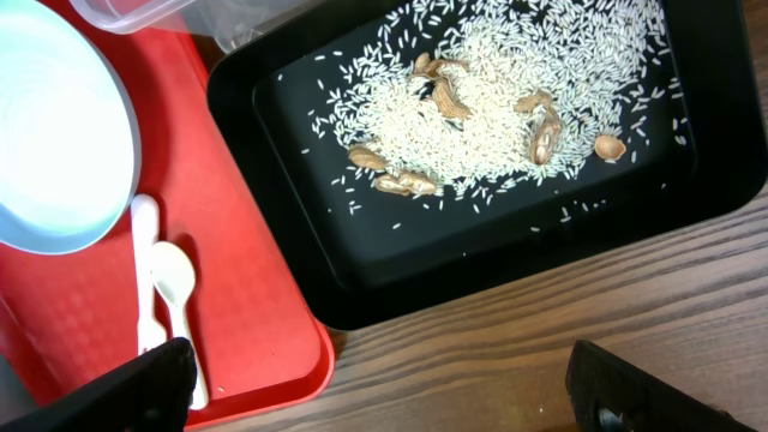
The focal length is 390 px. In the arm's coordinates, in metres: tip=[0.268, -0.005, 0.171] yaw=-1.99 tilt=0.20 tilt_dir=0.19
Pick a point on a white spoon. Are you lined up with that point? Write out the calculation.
White spoon: at (172, 264)
Where the gripper would land: (412, 199)
Gap right in the picture ≈ -0.184 m
Gap up in the picture ≈ -0.057 m
Picture right, in the arm's axes = (cos(yaw), sin(yaw)) = (cos(-1.99), sin(-1.99)) = (-0.407, -0.913)
Picture up, in the arm's axes = (-sin(yaw), cos(yaw)) = (0.913, -0.407)
Move = gap right * picture right + gap up * picture up = -0.184 * (-0.407, -0.913) + (-0.057) * (0.913, -0.407) = (0.023, 0.191) m
Goal = tip + move = (0.268, -0.005) + (0.023, 0.191) = (0.291, 0.186) m
Length of the move = sqrt(0.023^2 + 0.191^2) = 0.192 m
Lined up (within 0.02 m)? 0.192 >= 0.02, so no
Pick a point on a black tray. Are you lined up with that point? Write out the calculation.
Black tray: at (375, 271)
Where the gripper would land: (412, 199)
Gap right in the picture ≈ -0.026 m
Gap up in the picture ≈ -0.055 m
Picture right, in the arm's axes = (cos(yaw), sin(yaw)) = (cos(-1.99), sin(-1.99)) = (-0.407, -0.913)
Picture up, in the arm's axes = (-sin(yaw), cos(yaw)) = (0.913, -0.407)
Move = gap right * picture right + gap up * picture up = -0.026 * (-0.407, -0.913) + (-0.055) * (0.913, -0.407) = (-0.040, 0.046) m
Goal = tip + move = (0.268, -0.005) + (-0.040, 0.046) = (0.228, 0.041) m
Length of the move = sqrt((-0.040)^2 + 0.046^2) = 0.061 m
Lined up (within 0.02 m)? 0.061 >= 0.02, so no
